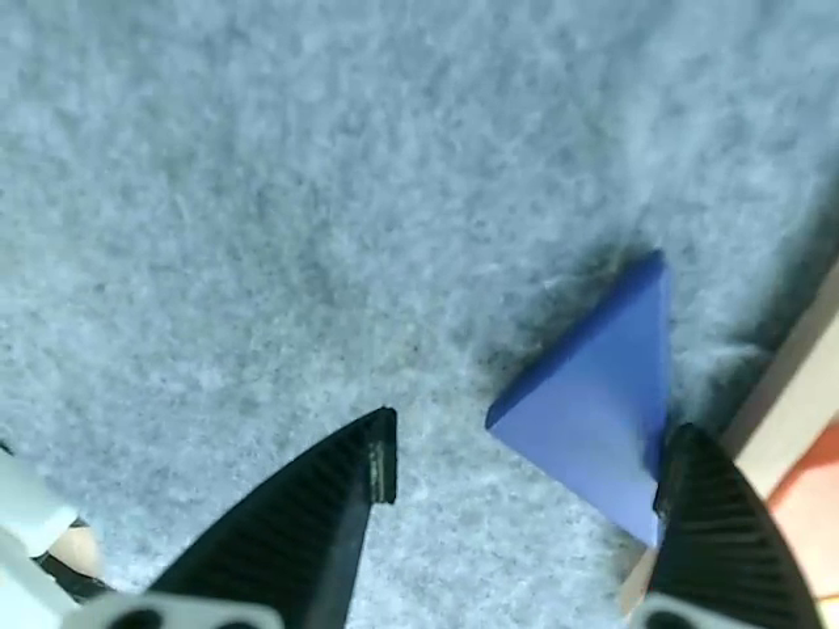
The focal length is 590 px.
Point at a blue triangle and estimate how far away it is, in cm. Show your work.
Position in the image: (584, 413)
Edges: (508, 387), (667, 399)
Size in the image = √((667 − 508)² + (399 − 387)²) = 159 px
Actual size ≈ 2.9 cm
Distance from the camera = focal length × actual size ÷ size in the image = 590 × 2.9 ÷ 159 = 10.8 cm
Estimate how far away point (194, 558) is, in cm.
8.2
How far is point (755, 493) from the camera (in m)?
0.094
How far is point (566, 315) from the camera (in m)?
0.110
